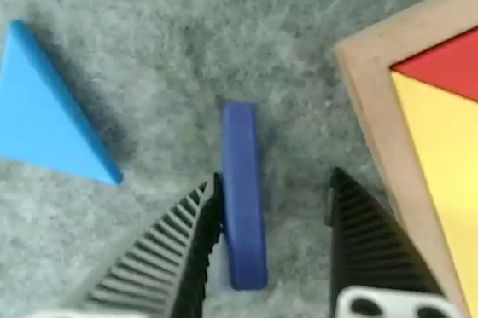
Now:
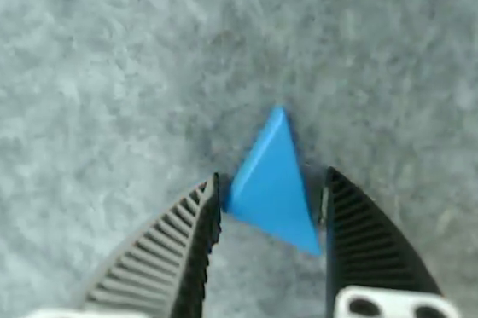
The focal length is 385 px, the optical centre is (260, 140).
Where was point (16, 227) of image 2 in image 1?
out of view
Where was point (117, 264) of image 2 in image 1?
on the gripper
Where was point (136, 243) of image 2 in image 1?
on the gripper
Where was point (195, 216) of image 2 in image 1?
on the gripper
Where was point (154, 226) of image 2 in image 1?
on the gripper
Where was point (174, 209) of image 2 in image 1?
on the gripper
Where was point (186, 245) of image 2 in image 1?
on the gripper
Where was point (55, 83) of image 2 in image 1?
out of view
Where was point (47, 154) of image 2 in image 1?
out of view
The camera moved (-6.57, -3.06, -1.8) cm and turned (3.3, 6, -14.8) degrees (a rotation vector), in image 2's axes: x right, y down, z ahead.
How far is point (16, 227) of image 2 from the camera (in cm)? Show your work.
Same point in image 1: out of view, so can't triangulate
Depth by eye ≈ 11.9 cm
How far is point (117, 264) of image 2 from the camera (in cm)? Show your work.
Same point in image 1: it moves with the camera, so can't triangulate
Depth by eye ≈ 8.7 cm
